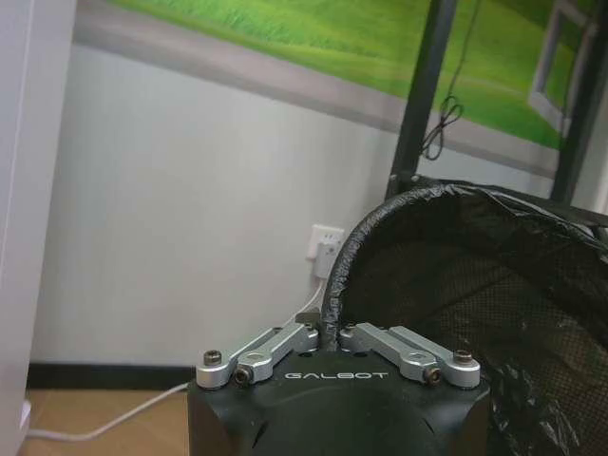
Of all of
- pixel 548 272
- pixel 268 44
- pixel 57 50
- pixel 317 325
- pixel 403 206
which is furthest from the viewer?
pixel 268 44

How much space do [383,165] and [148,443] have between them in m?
0.774

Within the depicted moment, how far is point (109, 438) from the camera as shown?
0.675m

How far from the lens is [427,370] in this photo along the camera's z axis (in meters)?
0.130

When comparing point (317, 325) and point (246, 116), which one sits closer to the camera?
point (317, 325)

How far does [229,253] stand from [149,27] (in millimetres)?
477

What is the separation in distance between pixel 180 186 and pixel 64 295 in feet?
1.048

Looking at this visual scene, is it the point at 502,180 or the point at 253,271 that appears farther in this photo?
the point at 502,180

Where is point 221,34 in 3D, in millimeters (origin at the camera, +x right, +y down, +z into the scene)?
(-169, -404, 754)

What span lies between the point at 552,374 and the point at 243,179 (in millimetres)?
685

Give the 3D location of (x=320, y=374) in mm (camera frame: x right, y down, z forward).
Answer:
(6, 52, 138)

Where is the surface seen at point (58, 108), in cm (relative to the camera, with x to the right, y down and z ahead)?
(-31.4, -15.9, 47.2)

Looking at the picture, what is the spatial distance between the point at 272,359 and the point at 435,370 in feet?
0.194

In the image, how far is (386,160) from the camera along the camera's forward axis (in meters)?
0.928

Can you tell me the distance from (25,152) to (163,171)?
1.285ft

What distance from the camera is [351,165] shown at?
0.900m

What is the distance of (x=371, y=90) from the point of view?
2.891ft

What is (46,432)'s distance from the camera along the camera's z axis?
2.145ft

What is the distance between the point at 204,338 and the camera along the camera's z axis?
858 mm

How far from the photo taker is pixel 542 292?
25.8 centimetres

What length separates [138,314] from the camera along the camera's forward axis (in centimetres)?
80.2

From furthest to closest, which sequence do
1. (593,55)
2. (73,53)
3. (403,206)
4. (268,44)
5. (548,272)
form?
(593,55)
(268,44)
(73,53)
(548,272)
(403,206)
